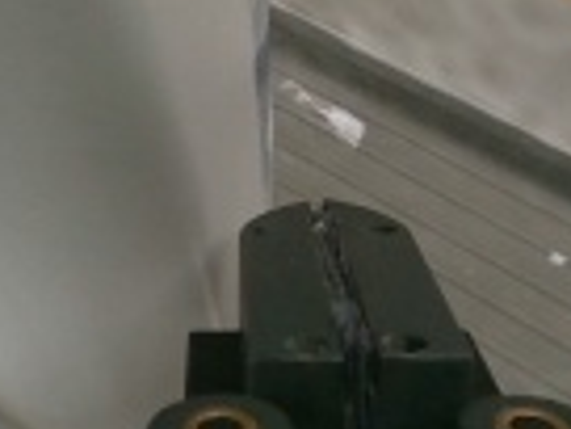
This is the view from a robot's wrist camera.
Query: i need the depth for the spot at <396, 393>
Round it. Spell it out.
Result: Three inches.
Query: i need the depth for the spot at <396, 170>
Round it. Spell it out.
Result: Nine inches.
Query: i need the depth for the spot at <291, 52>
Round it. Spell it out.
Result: Ten inches.
